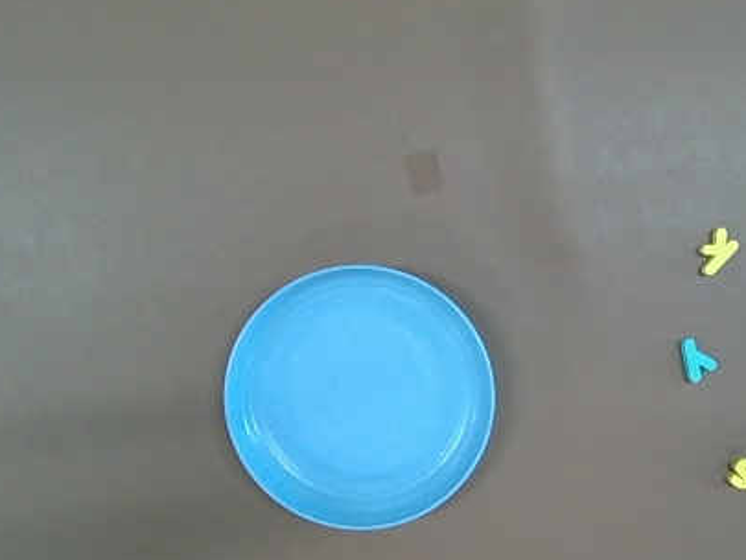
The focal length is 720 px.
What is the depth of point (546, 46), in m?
0.53
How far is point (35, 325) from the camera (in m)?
0.53
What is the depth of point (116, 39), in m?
0.51
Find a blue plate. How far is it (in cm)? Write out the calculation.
Location: (358, 378)
Endpoints: (225, 397), (494, 397)
Apparent size = 494 − 225 = 269 px
Real size ≈ 19.8 cm
Distance from the camera = focal length × real size / apparent size = 720 × 19.8 / 269 = 53.0 cm
